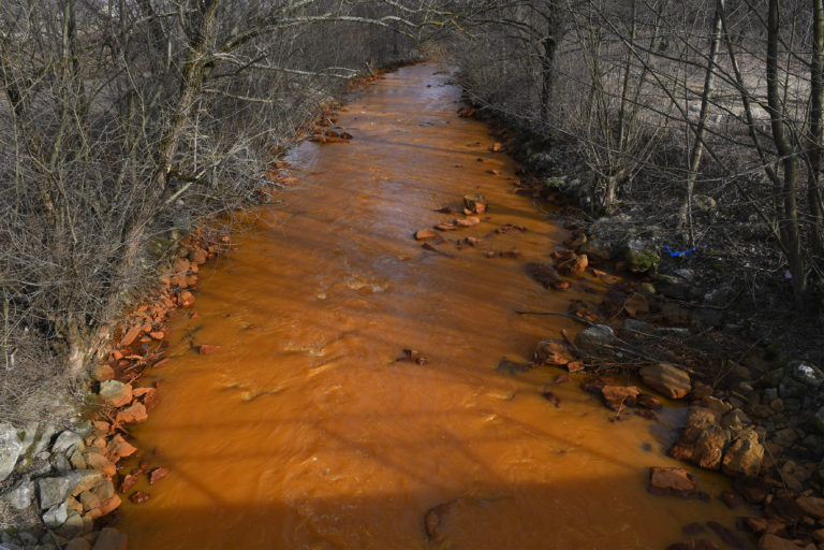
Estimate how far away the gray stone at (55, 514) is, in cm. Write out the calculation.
Edges: (43, 521), (68, 509)
True size ≈ 19.6 cm
Size in the image = √((68 - 43)² + (521 - 509)²) = 28 px
Focal length ≈ 530 px
Depth = focal length × true size / size in the image = 530 × 19.6 / 28 = 371.0 cm
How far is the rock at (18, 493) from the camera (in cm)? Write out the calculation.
Edges: (7, 506), (34, 481)
True size ≈ 25.3 cm
Size in the image = √((34 - 7)² + (506 - 481)²) = 37 px
Depth = focal length × true size / size in the image = 530 × 25.3 / 37 = 362.4 cm
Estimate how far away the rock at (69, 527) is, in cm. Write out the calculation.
Edges: (80, 514), (63, 537)
True size ≈ 20.3 cm
Size in the image = √((80 - 63)² + (537 - 514)²) = 29 px
Depth = focal length × true size / size in the image = 530 × 20.3 / 29 = 371.0 cm
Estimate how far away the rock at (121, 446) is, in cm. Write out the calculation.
Edges: (113, 435), (134, 453)
True size ≈ 23.2 cm
Size in the image = √((134 - 113)² + (453 - 435)²) = 28 px
Depth = focal length × true size / size in the image = 530 × 23.2 / 28 = 439.1 cm
